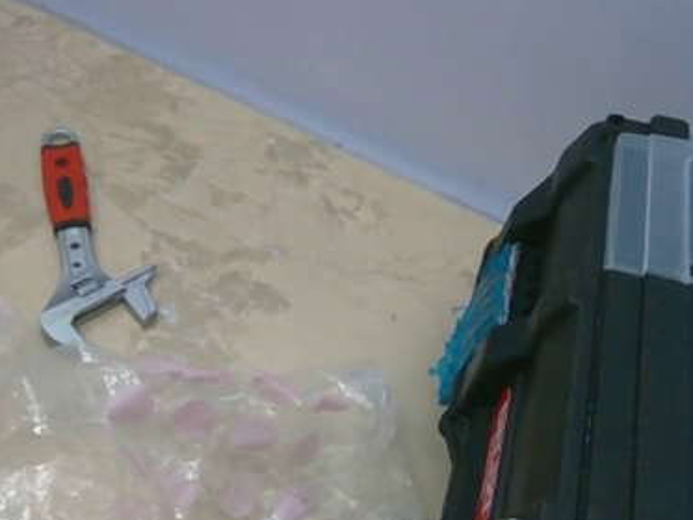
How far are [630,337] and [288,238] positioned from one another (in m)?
0.357

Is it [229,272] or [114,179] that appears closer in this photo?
[229,272]

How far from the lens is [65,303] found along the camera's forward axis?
565 millimetres

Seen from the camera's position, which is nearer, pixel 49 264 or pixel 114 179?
pixel 49 264

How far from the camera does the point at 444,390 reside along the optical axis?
473 millimetres

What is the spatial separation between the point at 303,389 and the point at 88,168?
31.7cm

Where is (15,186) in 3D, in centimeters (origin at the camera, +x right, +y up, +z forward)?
(-28.1, 6.2, 66.6)

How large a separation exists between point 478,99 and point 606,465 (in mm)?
411

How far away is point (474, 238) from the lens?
68.2cm

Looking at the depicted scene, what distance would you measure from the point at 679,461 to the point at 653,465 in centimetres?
1.1

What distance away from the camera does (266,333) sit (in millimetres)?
586

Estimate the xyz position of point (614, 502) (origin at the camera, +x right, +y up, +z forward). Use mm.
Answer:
(94, -86, 289)

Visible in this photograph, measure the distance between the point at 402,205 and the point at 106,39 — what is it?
0.369m

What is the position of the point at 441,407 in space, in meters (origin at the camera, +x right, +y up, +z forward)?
(0.064, -0.102, 0.558)

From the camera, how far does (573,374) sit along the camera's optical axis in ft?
1.084

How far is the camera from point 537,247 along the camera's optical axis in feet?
1.521

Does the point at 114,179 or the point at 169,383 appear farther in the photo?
the point at 114,179

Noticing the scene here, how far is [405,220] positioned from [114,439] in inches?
13.26

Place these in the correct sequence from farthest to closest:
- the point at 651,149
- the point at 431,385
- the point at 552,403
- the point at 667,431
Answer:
the point at 431,385, the point at 651,149, the point at 552,403, the point at 667,431

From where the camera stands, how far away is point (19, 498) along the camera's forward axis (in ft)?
1.297

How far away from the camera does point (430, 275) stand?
2.120 feet

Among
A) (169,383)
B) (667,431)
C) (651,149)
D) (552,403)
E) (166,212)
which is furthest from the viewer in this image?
(166,212)

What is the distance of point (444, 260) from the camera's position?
659 mm
